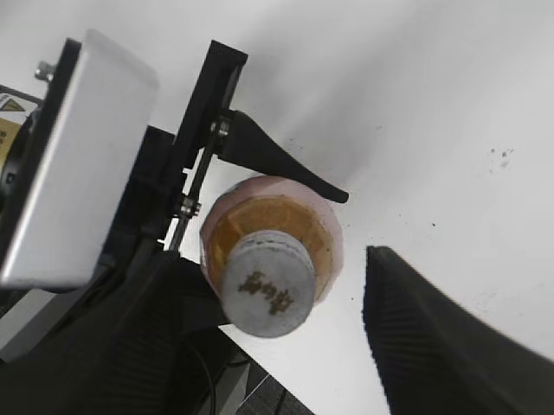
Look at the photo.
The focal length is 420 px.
depth offset point [163, 142] relative to point [177, 255]:
7.4 cm
point [189, 227] depth estimate:
34.8 cm
point [305, 347] z-depth:
35.4 cm
